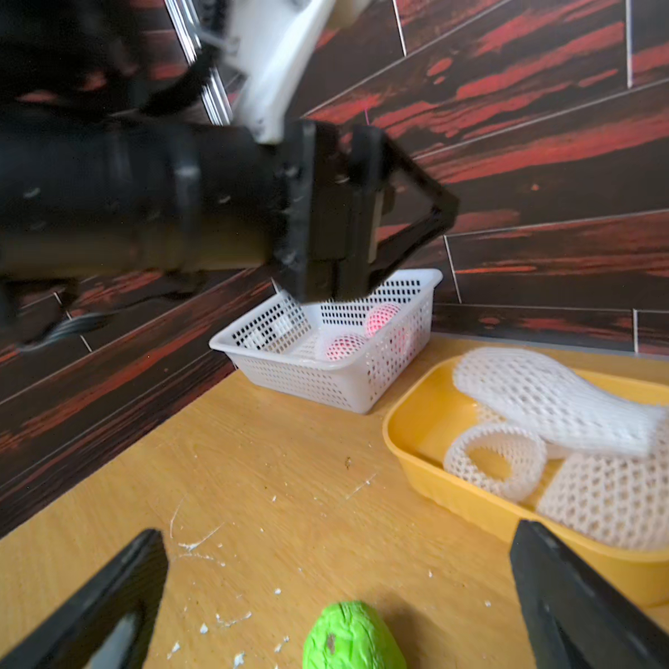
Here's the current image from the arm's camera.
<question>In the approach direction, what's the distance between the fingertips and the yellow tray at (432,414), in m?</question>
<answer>0.283</answer>
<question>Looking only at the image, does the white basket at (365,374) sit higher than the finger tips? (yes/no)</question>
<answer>Yes.</answer>
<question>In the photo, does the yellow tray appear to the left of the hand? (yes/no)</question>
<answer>No.</answer>
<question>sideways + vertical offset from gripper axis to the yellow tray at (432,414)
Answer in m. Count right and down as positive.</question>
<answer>[0.111, 0.184]</answer>
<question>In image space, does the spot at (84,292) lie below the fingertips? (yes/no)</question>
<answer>No.</answer>
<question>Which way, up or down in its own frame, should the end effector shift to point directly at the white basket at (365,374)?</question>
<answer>down</answer>
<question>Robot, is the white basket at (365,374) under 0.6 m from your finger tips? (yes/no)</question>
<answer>Yes.</answer>
